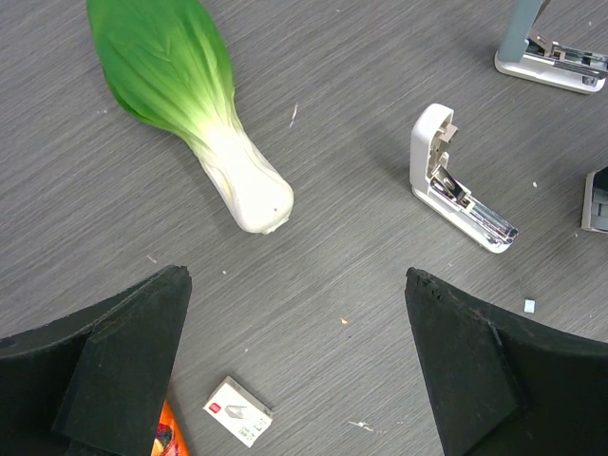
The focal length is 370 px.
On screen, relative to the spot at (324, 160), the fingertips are lower.
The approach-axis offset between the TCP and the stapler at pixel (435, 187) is 0.15 m.
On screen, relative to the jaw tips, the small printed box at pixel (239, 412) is lower.
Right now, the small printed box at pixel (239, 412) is 0.22 m from the gripper tips.
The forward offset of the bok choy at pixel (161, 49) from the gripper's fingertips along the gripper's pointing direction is 0.21 m.
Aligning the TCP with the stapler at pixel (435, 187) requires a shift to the right.
